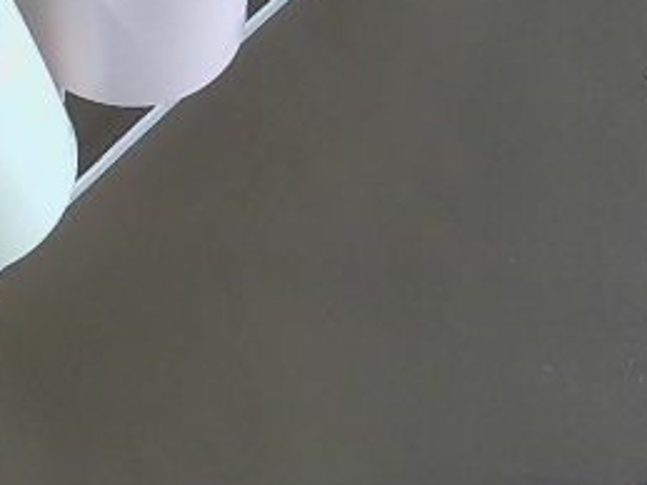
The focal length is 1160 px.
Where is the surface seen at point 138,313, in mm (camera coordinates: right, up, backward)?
(-68, -26, -424)

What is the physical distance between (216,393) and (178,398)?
0.045 feet

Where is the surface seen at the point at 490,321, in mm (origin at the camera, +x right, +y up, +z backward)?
(61, -29, -448)

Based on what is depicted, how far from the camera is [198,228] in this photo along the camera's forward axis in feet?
1.429

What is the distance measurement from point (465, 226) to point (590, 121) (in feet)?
0.219

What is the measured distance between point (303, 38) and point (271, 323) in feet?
0.374

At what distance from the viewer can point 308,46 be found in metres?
0.460

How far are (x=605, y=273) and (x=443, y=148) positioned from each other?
0.077m

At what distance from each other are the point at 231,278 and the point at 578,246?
13.3cm

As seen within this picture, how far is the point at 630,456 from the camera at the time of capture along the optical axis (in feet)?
1.464

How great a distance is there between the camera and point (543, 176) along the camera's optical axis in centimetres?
46.5

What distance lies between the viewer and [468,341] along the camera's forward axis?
1.459 ft

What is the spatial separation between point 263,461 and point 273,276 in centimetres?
6.8

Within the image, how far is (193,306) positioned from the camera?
42.8cm

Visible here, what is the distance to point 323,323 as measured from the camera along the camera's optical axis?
436mm

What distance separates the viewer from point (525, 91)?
0.472 m

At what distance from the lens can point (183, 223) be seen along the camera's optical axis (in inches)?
17.11

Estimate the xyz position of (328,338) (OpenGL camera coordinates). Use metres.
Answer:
(0.002, -0.036, -0.435)
